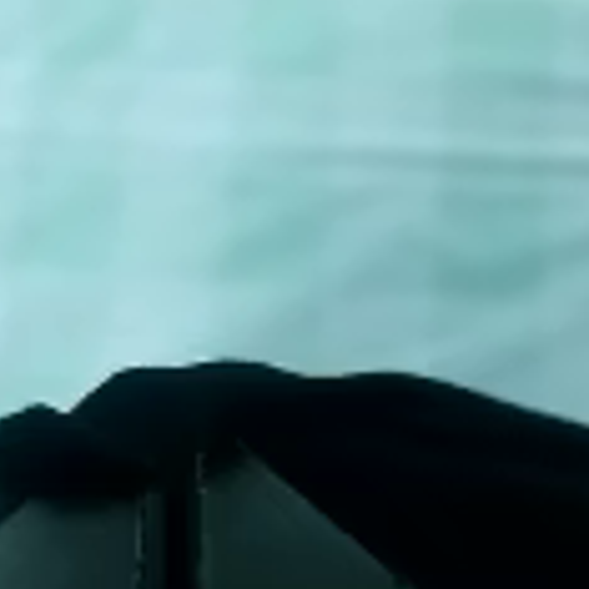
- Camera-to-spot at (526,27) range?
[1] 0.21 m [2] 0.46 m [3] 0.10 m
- 2
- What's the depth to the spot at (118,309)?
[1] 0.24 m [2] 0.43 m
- 2
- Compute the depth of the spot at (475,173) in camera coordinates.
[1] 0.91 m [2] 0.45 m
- 2
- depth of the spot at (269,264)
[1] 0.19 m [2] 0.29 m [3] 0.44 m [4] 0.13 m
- 3
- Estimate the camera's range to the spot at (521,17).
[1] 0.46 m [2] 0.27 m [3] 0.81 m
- 1
